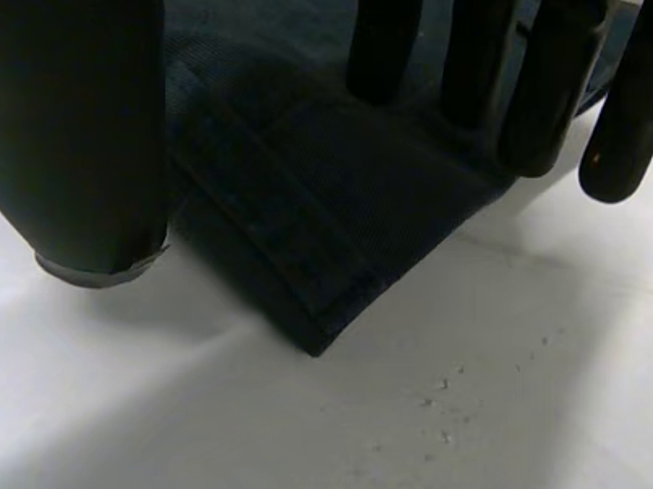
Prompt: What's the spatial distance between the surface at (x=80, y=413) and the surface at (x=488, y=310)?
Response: 8.9 cm

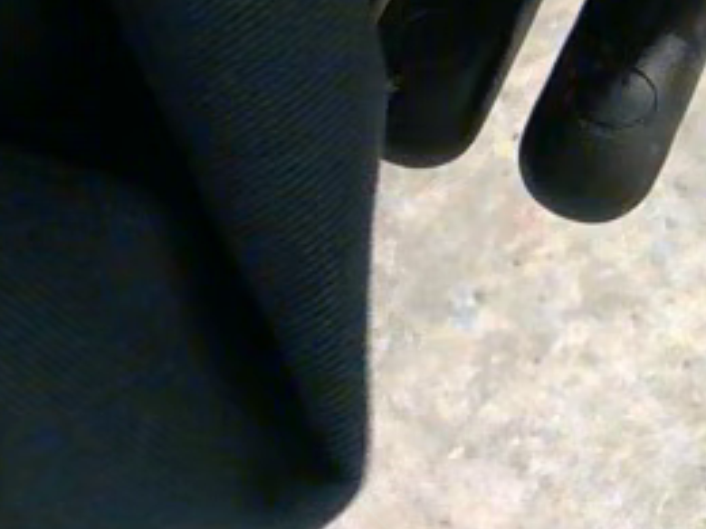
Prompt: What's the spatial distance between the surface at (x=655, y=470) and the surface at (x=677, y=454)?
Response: 1.4 cm

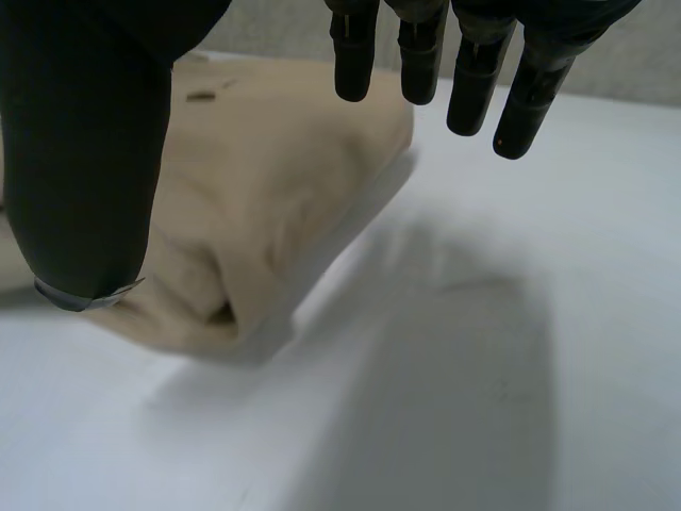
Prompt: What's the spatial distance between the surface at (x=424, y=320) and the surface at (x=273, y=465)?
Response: 8.6 cm

